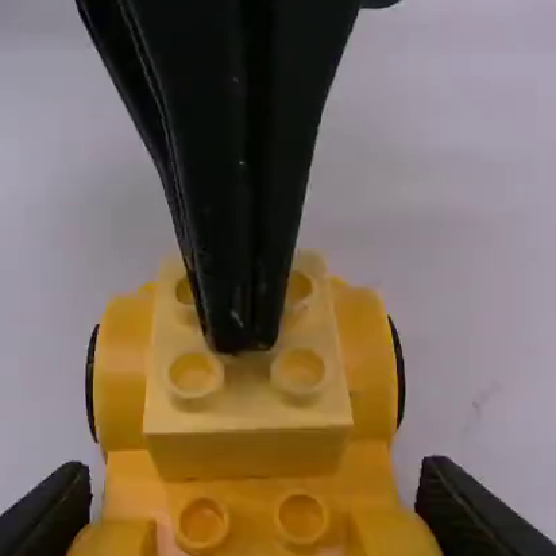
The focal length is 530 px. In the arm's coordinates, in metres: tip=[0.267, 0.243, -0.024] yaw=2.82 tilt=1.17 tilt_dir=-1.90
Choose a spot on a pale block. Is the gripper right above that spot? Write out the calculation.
Pale block: at (248, 412)
Spot straight below the gripper: (261, 491)
Gap right in the image ≈ -0.002 m
Gap up in the image ≈ 0.003 m
Image right, in the arm's axes = (cos(yaw), sin(yaw)) = (cos(2.82), sin(2.82)) = (-0.949, 0.316)
Image up, in the arm's axes = (-sin(yaw), cos(yaw)) = (-0.316, -0.949)
Move = gap right · image right + gap up · image up = -0.002 · (-0.949, 0.316) + 0.003 · (-0.316, -0.949) = (0.001, -0.003) m
Goal = tip + move = (0.267, 0.243) + (0.001, -0.003) = (0.268, 0.240) m
Length of the move = √(0.001² + (-0.003)²) = 0.003 m
Lined up (within 0.02 m)? 0.003 < 0.02, so yes
